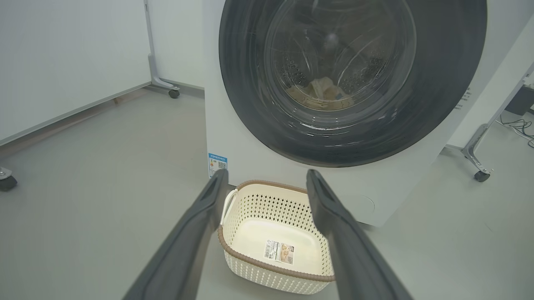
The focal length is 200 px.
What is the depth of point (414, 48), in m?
0.370
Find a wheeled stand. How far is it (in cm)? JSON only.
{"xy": [468, 151], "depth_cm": 102.7}
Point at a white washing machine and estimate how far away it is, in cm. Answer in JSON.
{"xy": [340, 75], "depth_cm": 46.8}
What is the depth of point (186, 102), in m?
1.278
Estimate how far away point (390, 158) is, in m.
0.487
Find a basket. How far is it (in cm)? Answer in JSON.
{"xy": [273, 242], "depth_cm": 56.7}
